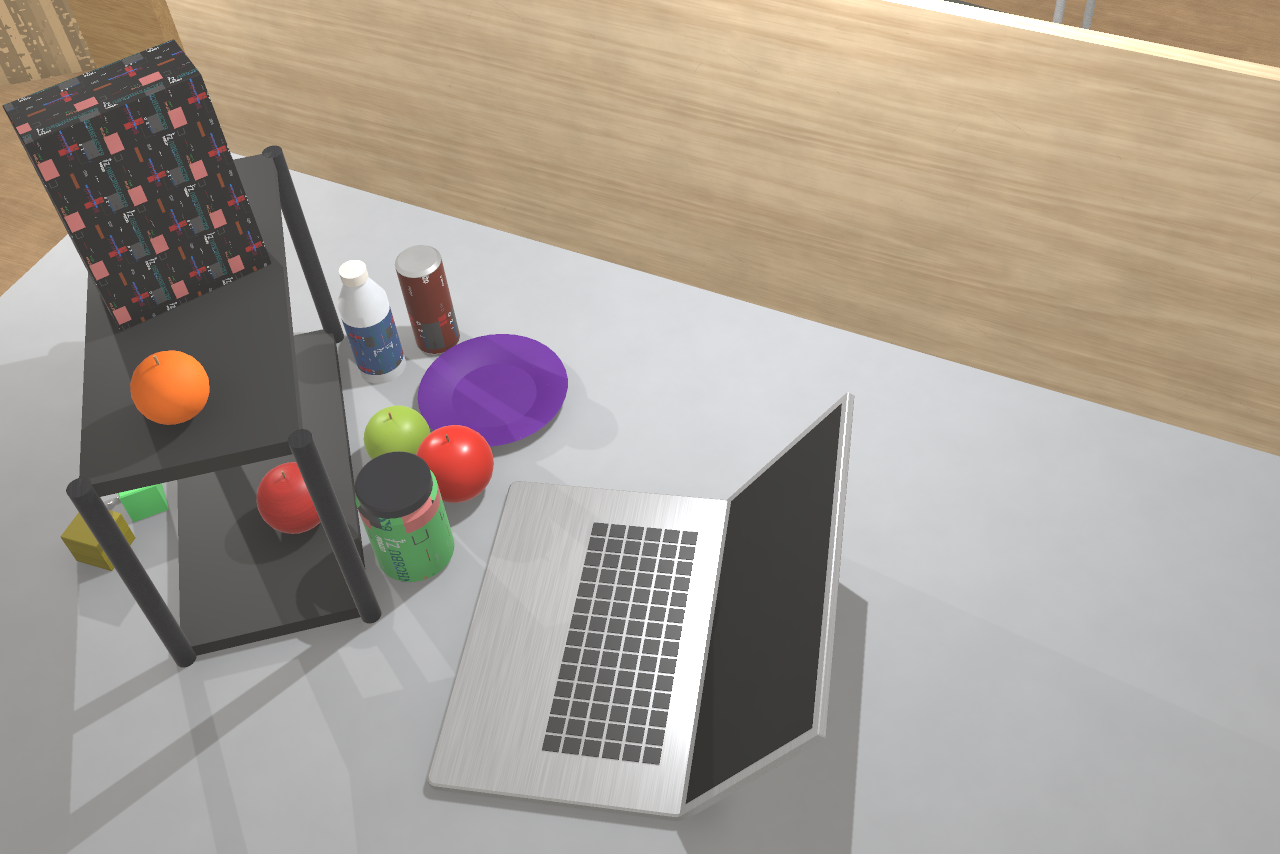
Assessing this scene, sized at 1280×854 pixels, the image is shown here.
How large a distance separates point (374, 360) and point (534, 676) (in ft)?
1.49

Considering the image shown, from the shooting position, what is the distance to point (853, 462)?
146.7 cm

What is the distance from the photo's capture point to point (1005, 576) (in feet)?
4.46

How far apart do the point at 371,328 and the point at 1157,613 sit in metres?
0.88

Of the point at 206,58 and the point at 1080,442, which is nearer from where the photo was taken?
the point at 1080,442

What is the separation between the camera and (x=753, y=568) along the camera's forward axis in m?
1.29

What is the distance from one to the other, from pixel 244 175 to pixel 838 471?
2.261ft

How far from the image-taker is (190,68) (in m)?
1.15

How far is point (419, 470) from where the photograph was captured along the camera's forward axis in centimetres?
133.8

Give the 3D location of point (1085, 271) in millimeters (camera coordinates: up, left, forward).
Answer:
(170, -488, 1480)

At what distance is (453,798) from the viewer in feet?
4.08

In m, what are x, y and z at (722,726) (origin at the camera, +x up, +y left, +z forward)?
(-0.267, -0.074, 1.205)

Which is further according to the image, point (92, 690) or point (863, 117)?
point (863, 117)

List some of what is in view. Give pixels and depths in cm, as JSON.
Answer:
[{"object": "bottle", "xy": [369, 325], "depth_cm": 151.6}, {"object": "jar", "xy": [404, 516], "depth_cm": 132.1}]

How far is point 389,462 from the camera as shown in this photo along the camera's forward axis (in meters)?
1.35

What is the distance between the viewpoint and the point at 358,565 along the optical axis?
1304 mm

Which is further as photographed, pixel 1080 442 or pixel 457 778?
pixel 1080 442
